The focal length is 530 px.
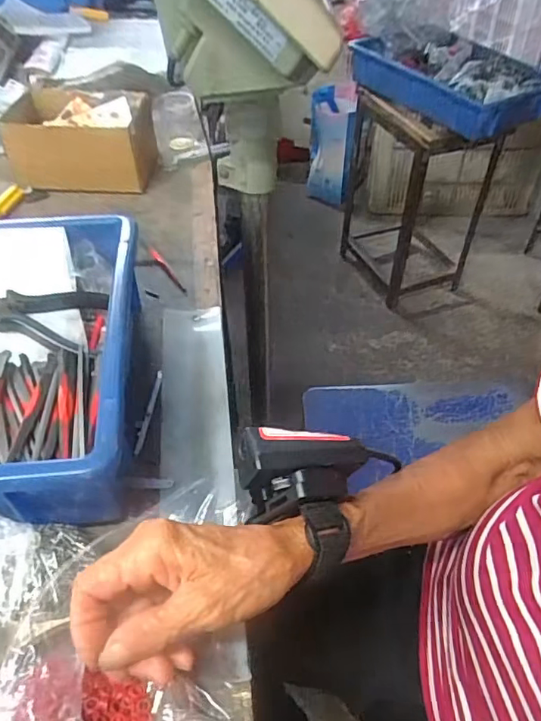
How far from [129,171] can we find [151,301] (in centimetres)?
20.6

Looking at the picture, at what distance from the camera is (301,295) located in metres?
1.59

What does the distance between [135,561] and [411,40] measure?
151.5cm

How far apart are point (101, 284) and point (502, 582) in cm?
40.1

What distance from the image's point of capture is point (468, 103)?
1.21 metres

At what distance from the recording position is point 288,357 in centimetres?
142.1

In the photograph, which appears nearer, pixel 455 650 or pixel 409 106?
pixel 455 650

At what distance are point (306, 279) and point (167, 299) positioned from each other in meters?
1.16

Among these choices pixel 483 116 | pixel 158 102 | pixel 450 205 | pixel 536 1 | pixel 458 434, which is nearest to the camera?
pixel 158 102

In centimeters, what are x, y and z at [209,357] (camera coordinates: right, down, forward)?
(-5.1, 0.2, 47.1)

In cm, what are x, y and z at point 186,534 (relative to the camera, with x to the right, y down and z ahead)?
(-4.0, 8.5, 24.6)

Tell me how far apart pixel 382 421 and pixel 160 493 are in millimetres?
790

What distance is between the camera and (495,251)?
1.75 meters

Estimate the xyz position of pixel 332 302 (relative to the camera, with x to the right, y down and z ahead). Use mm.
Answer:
(182, -147, 1580)

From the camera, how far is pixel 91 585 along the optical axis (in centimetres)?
23.9

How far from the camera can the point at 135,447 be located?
39.5cm

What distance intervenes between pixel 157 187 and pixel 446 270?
3.689ft

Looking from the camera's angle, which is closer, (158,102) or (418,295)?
(158,102)

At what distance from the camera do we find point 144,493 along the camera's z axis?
0.37 metres

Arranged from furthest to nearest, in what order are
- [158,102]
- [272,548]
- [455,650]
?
[158,102], [455,650], [272,548]

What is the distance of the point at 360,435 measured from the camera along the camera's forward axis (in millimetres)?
1073

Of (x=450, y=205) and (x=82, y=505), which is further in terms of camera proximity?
(x=450, y=205)

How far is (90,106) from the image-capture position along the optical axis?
724mm
